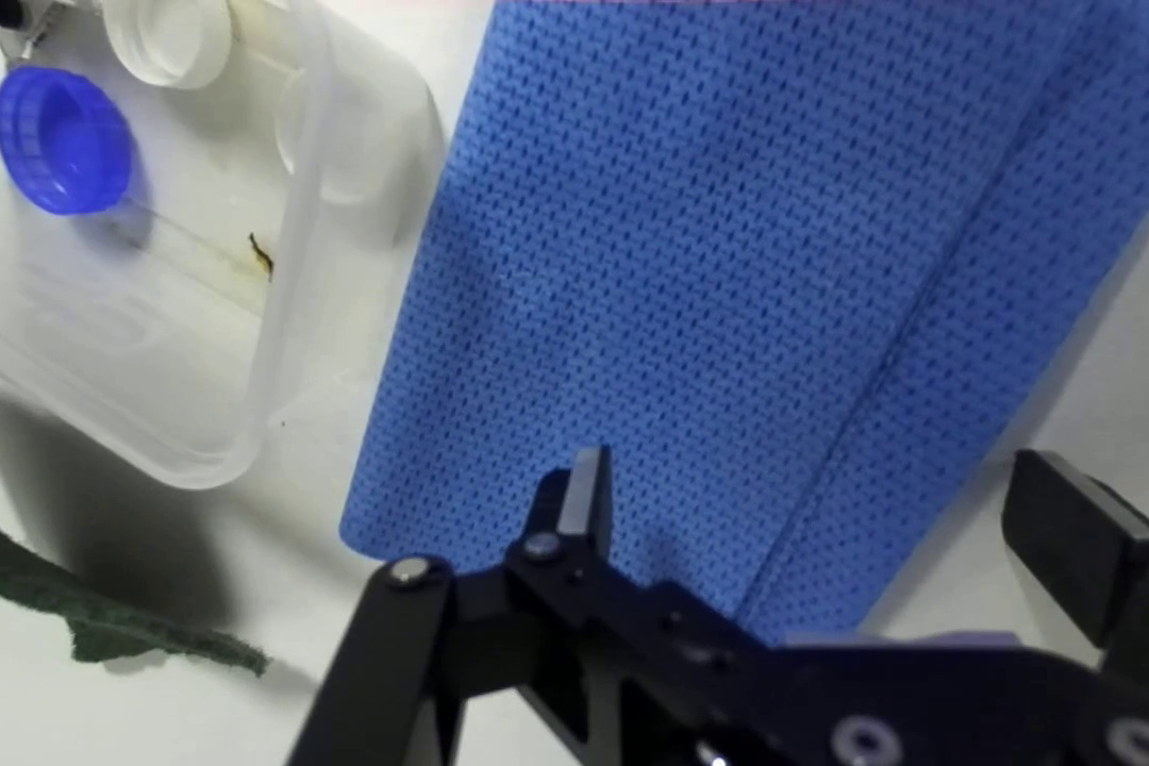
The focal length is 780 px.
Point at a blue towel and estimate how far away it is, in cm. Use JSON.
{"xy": [793, 203], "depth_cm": 16.2}
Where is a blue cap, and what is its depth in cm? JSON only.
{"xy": [64, 142], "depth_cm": 22.5}
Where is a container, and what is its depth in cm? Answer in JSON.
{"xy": [164, 344], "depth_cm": 24.5}
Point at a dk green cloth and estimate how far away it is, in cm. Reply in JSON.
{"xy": [140, 631], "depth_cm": 22.3}
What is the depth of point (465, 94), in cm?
17.7
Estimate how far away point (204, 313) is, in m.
0.237
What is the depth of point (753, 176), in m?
0.164
